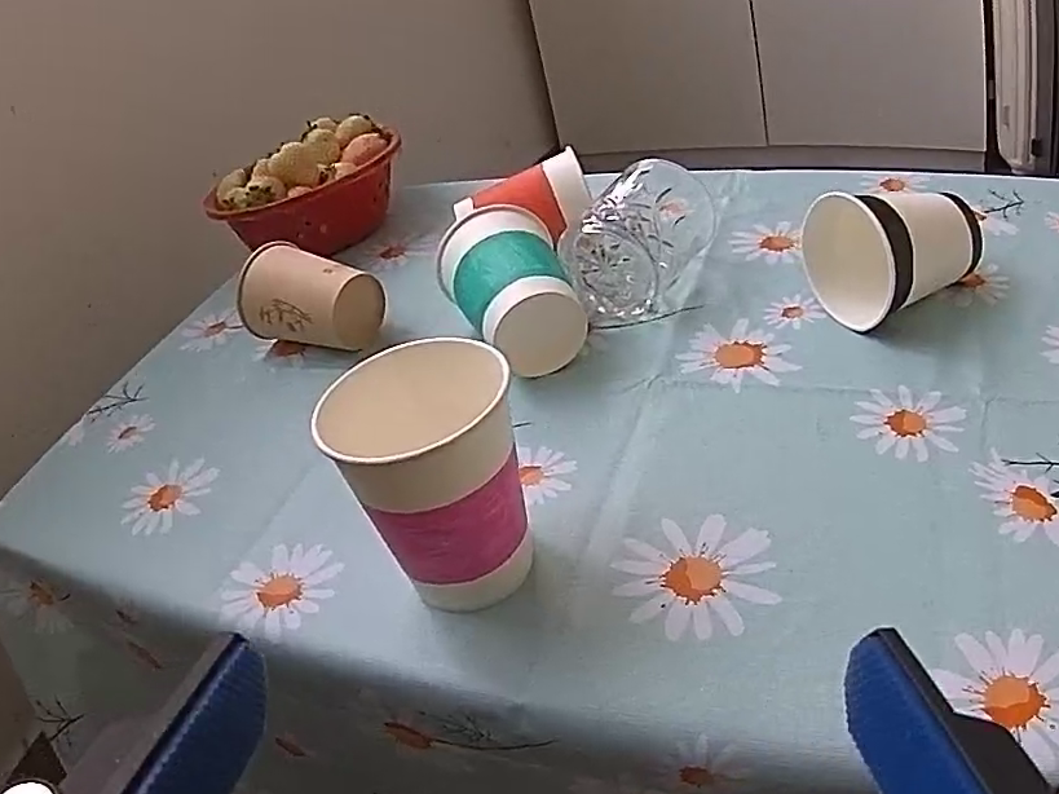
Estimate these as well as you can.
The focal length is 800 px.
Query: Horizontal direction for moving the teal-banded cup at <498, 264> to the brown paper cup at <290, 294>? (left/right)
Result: left
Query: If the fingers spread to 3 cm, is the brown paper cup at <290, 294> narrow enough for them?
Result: no
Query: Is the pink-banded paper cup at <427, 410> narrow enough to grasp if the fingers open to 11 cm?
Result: yes
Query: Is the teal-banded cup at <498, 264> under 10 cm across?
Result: yes
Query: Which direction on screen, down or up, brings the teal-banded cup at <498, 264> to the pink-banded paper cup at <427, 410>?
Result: down
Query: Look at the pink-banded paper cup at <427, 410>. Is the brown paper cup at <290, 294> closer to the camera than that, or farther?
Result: farther
